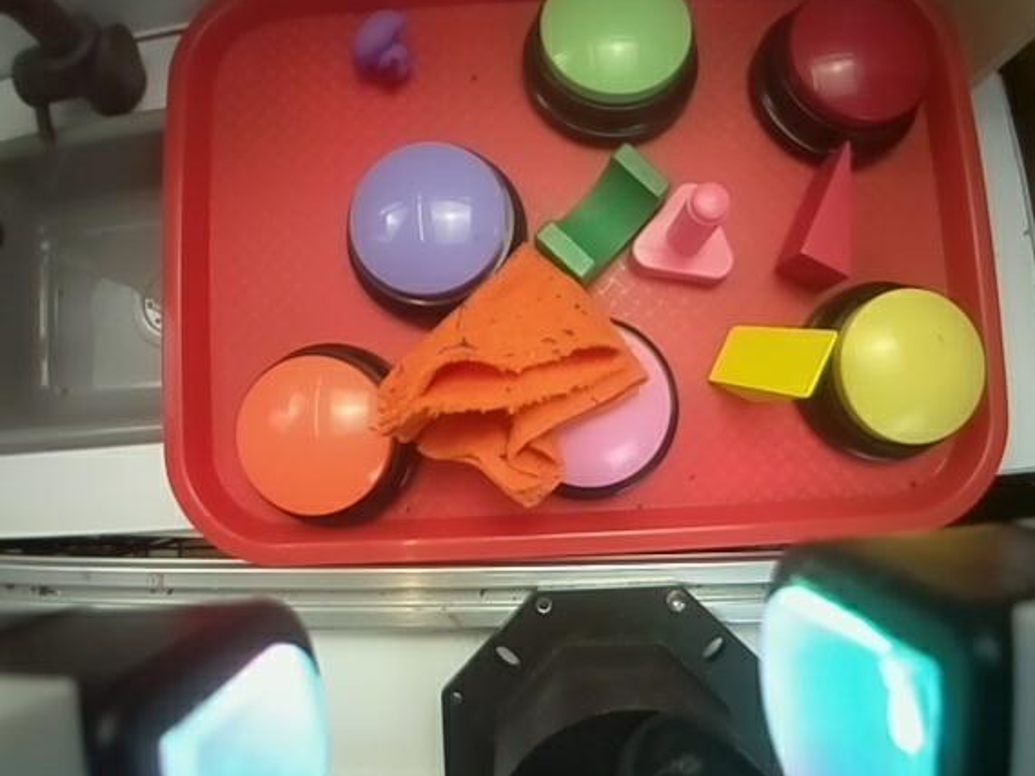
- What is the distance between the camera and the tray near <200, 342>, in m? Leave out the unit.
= 0.292
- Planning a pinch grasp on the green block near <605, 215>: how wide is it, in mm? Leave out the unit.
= 30
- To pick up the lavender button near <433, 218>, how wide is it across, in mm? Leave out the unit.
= 73
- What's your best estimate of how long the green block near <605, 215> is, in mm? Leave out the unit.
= 63
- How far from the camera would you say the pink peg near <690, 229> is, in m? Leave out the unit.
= 0.262
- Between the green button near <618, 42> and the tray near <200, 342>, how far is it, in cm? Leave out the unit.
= 24.8
